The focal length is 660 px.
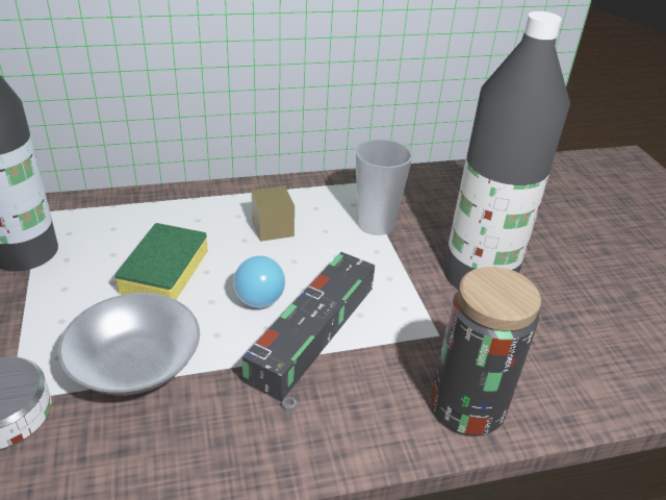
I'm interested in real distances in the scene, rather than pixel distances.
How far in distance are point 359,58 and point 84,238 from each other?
57.7 centimetres

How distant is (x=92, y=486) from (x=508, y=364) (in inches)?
14.27

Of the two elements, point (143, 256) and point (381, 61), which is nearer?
point (143, 256)

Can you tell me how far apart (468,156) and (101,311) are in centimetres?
41.4

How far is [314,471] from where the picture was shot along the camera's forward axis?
0.575 metres

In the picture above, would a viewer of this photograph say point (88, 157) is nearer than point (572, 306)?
No

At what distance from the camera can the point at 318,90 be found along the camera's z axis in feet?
3.808

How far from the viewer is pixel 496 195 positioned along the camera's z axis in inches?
26.84

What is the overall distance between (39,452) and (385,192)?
46.3 cm

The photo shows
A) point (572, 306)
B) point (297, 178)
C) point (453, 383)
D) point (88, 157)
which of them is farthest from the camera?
point (88, 157)

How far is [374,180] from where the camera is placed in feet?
2.597

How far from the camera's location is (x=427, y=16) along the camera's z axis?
3.690 feet

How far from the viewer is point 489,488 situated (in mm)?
1435

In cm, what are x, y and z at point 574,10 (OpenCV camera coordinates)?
(43.5, -43.0, 118.6)

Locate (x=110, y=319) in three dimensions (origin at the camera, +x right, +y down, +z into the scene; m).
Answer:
(-0.229, 0.071, 0.680)

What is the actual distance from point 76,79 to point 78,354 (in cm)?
57.4

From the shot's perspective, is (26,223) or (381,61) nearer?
(26,223)

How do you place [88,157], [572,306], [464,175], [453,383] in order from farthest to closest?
[88,157] > [572,306] > [464,175] > [453,383]

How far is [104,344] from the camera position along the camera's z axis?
669 millimetres

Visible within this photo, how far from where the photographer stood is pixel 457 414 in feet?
1.959

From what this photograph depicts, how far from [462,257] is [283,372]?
259 mm

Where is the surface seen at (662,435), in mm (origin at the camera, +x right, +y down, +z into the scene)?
(317, 179, 634)

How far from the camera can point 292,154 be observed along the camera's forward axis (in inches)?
48.38
